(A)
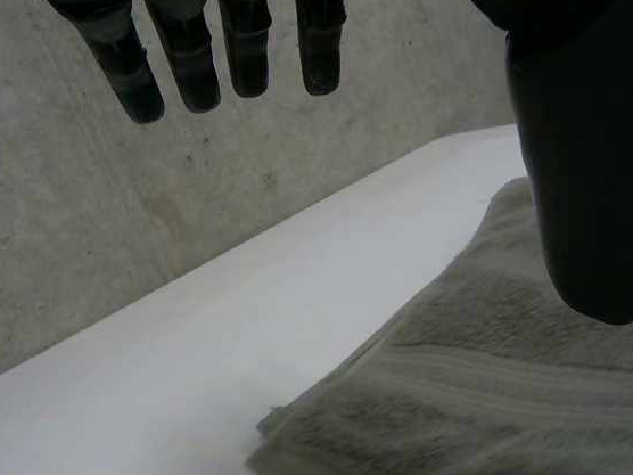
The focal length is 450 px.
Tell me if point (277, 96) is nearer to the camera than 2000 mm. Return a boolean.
true
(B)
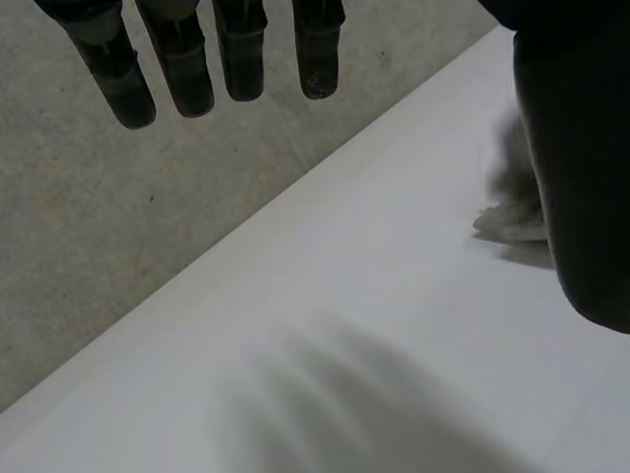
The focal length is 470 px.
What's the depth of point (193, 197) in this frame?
638 mm
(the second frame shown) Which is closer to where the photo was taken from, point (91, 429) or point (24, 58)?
point (91, 429)
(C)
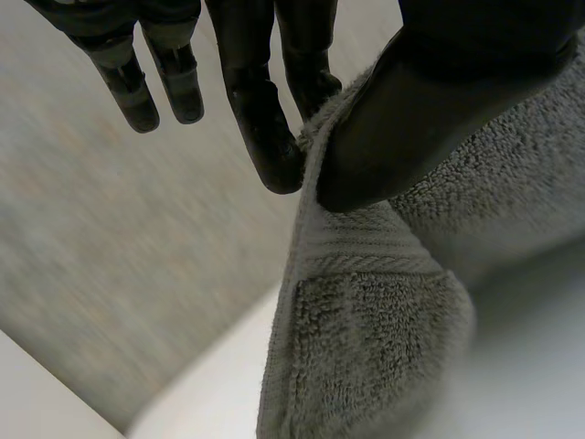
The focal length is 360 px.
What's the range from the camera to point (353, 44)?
732 mm
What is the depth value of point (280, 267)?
701 mm
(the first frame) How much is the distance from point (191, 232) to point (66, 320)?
200 mm
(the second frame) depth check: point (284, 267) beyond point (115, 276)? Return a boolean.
false
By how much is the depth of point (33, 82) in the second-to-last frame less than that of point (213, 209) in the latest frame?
110 mm
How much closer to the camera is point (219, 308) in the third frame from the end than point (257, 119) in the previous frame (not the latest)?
153 mm
